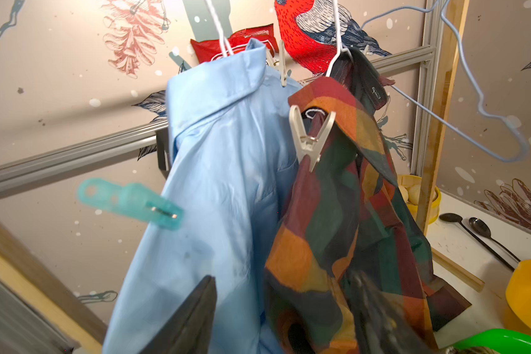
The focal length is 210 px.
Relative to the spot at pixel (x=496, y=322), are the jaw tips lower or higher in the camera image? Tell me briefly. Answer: In the camera image, the jaw tips appear higher than the spot at pixel (x=496, y=322).
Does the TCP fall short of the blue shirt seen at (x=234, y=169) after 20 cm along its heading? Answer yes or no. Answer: No.
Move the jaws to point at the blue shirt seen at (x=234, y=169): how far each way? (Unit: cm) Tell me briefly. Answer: Just 4.0 cm left and 0.0 cm up.
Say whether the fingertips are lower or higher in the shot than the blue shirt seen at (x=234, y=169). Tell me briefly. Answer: The fingertips are lower in the shot.
